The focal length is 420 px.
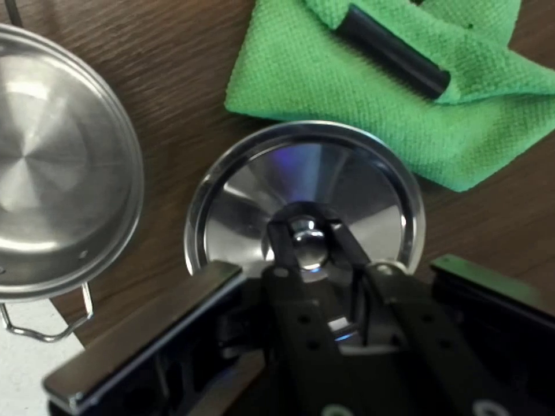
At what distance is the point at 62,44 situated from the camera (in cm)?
15.7

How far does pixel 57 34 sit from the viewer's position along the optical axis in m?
0.155

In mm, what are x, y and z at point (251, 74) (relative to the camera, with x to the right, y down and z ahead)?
(-10, -49, 154)

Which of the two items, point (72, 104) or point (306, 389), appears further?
point (72, 104)

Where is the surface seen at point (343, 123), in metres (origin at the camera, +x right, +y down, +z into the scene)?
(0.025, -0.033, 0.166)

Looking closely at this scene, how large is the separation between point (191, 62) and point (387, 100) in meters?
0.078

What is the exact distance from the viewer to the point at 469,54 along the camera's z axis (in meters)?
0.162

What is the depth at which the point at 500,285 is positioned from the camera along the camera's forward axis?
0.117 metres

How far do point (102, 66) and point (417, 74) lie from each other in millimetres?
119

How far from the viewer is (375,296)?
114mm

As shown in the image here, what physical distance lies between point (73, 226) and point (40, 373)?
3.198 ft

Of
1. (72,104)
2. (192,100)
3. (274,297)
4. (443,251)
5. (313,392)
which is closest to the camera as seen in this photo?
(313,392)

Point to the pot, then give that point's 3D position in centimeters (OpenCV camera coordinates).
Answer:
(23, 155), at (-10.0, -2.1, 16.0)

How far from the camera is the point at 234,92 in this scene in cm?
15.8

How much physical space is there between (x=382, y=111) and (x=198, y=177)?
8.1 centimetres

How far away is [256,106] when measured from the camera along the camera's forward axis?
16.0 centimetres

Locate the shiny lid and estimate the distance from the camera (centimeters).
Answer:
[299,174], 16.7 centimeters

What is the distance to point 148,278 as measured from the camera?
19.8 cm

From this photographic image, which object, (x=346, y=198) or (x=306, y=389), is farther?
(x=346, y=198)
